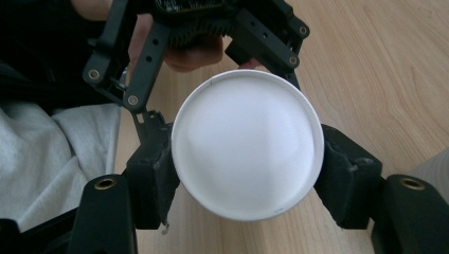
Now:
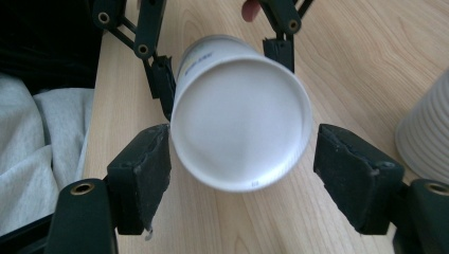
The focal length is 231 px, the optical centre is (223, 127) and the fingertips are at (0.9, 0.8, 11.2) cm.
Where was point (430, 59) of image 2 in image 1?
[434, 118]
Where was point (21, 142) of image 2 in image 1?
[55, 155]
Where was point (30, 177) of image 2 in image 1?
[71, 183]
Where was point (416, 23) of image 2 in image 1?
[428, 75]
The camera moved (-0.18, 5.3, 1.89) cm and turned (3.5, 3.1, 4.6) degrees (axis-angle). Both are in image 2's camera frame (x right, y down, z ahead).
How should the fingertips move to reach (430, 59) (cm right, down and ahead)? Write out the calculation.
In image 1: (434, 118)
Lens distortion: small
Corrected for the turn = (434, 118) rotated by (-3.5, -3.1, -4.6) degrees = (411, 117)
Disparity in y = 117 - 59 = 58 px
Pixels from centre = 117 - 127 = -10 px
Depth = (focal length × move down - pixels from centre × move ahead) / disparity = (231 × 5.3 - (-10) × 1.89) / 58 = (1224.3 - (-18.9)) / 58 = 1243.2 / 58 = 21.4 cm
Right of the camera ≈ 19.4 cm
Down from the camera ≈ -6.4 cm
Offset = (right, down, depth) - fingertips = (19.4, -6.4, 21.4) - (0.9, 0.8, 11.2) = (18.5, -7.2, 10.2) cm
Would the fingertips close on that exact spot? no
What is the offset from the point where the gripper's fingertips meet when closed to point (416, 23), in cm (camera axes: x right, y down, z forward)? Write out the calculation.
In image 1: (428, 75)
Lens distortion: small
Corrected for the turn = (428, 75) rotated by (-3.5, -3.1, -4.6) degrees = (400, 77)
Disparity in y = 77 - 23 = 54 px
Pixels from centre = 77 - 127 = -50 px
Depth = (focal length × move down - pixels from centre × move ahead) / disparity = (231 × 5.3 - (-50) × 1.89) / 54 = (1224.3 - (-94.5)) / 54 = 1318.8 / 54 = 24.4 cm
Right of the camera ≈ 20.7 cm
Down from the camera ≈ -11.0 cm
Offset = (right, down, depth) - fingertips = (20.7, -11.0, 24.4) - (0.9, 0.8, 11.2) = (19.8, -11.8, 13.2) cm
Would the fingertips close on that exact spot? no
